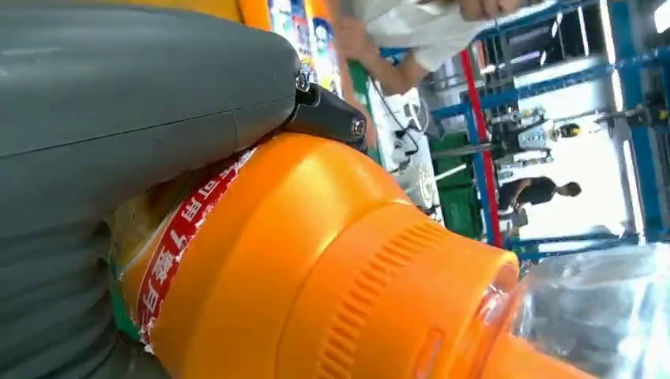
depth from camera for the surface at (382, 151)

83.0 centimetres

